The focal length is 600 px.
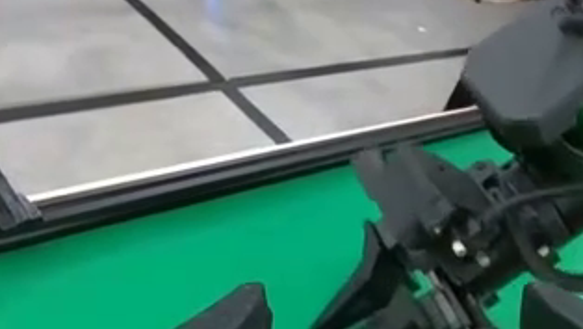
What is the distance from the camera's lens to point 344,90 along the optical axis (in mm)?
1712

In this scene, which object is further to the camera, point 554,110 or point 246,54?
point 246,54

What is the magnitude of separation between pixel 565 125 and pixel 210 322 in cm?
21.5

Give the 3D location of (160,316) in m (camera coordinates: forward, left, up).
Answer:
(0.318, 0.068, -0.080)

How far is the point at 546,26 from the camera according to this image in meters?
0.263

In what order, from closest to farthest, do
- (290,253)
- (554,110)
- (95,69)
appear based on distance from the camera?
(554,110), (290,253), (95,69)

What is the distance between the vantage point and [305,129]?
1.498 m

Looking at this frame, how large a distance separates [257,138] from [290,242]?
1.026m

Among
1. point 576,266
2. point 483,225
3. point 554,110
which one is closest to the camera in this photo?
point 554,110

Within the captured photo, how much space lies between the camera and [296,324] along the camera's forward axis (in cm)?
33.9

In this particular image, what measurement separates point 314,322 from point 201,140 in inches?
41.27

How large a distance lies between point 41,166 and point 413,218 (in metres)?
1.002

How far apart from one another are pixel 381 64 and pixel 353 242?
1567 millimetres

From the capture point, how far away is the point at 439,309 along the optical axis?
0.288 meters

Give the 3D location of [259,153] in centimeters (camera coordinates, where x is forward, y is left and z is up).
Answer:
(43.6, 2.2, 0.7)

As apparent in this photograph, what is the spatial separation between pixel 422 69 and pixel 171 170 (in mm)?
1698

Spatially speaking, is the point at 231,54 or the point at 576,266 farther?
the point at 231,54

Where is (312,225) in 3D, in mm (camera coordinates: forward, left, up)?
(415, -16, -43)

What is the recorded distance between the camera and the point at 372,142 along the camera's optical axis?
0.500 meters

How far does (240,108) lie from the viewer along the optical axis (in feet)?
4.893

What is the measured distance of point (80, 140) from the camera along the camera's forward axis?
4.065 feet

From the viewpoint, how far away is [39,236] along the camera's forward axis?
1.099ft

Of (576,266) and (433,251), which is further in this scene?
(576,266)
